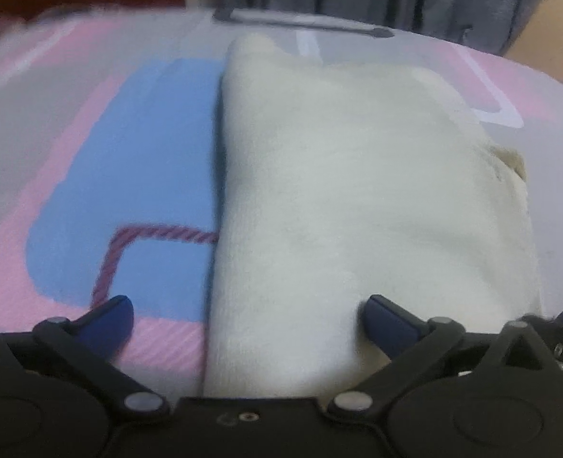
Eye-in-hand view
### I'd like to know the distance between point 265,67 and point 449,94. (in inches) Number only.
5.3

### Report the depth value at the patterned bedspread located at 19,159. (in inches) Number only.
7.8

